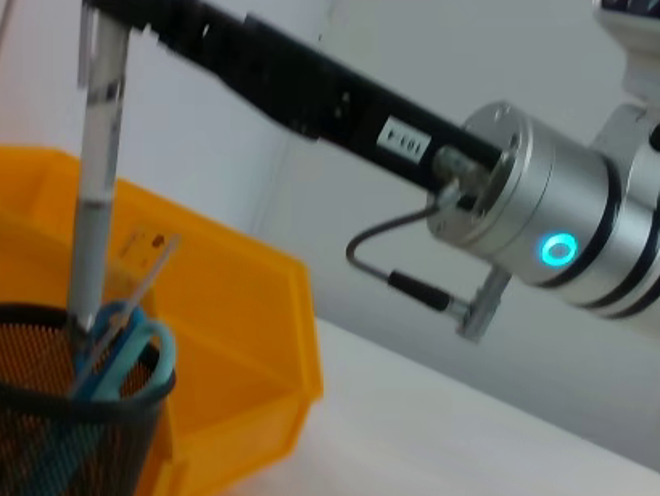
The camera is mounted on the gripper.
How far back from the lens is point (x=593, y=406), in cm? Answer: 82.5 centimetres.
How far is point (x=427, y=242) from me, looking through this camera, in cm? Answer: 86.0 centimetres.
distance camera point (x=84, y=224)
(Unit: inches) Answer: 14.5 inches.
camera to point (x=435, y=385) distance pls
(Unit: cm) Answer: 79.5 centimetres.
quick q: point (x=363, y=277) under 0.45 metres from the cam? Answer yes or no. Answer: No.
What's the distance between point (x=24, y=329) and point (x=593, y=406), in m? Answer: 0.564 metres.
